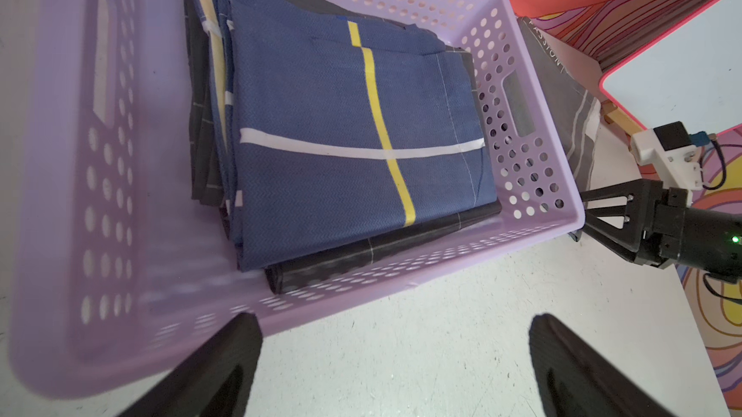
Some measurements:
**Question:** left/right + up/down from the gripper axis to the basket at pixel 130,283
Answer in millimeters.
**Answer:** left 129 mm, down 22 mm

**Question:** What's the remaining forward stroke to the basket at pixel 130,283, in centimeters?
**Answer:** about 3.8 cm

